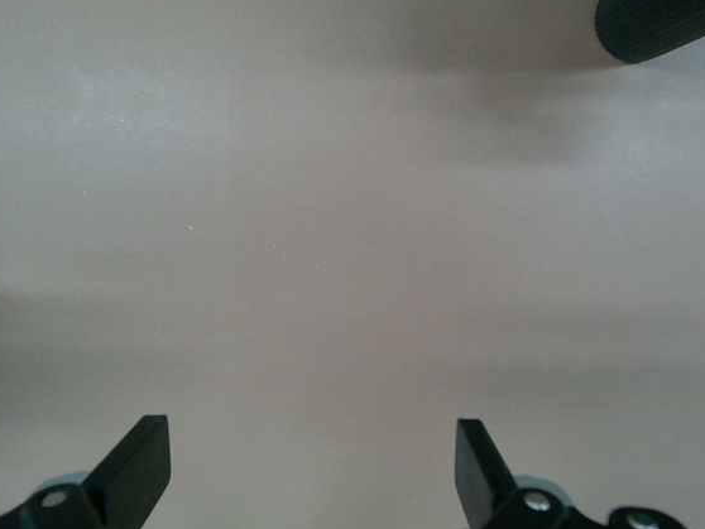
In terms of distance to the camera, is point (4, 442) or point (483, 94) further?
point (4, 442)

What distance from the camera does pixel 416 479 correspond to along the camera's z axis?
0.622m

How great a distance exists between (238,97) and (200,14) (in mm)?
99

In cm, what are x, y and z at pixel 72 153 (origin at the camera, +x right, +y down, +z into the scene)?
(-32.7, -13.0, 56.1)

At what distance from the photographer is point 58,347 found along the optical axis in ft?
1.973

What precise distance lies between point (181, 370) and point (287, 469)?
0.183 m

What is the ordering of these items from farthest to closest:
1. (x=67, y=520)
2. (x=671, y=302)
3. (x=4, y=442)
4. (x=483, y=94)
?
(x=4, y=442) > (x=671, y=302) > (x=483, y=94) > (x=67, y=520)

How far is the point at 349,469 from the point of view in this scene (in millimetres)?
622

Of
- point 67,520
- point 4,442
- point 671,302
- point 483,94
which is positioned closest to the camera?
point 67,520

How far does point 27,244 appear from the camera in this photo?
58.0 cm

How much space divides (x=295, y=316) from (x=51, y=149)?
0.345 m

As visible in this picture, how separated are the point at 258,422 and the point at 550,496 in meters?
0.550

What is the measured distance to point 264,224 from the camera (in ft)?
1.875

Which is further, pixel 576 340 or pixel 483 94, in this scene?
pixel 576 340

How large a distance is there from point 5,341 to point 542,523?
688 millimetres

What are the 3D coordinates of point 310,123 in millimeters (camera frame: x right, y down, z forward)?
(-48, -161, 552)

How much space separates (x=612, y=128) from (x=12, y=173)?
0.697 meters

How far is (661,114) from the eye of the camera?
544 millimetres

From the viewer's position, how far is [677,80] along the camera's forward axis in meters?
0.538

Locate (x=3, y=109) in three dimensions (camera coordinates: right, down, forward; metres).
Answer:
(-0.405, -0.180, 0.554)

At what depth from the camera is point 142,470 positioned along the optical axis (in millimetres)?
131

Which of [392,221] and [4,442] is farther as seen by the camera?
[4,442]

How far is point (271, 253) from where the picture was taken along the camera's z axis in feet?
1.893
